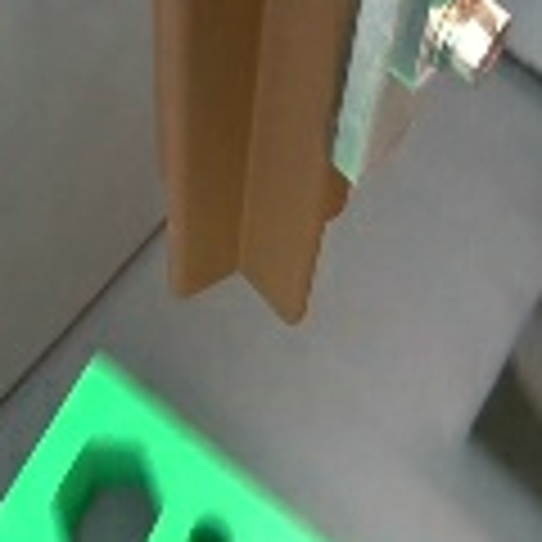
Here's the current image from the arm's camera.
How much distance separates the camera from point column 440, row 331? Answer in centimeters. 46.1 centimeters
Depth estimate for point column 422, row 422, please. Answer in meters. 0.436 meters
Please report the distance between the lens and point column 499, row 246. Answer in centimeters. 49.1 centimeters
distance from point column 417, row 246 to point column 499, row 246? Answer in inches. 2.2 inches
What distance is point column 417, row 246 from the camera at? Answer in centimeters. 48.7 centimeters
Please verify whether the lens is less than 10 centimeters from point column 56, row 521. no
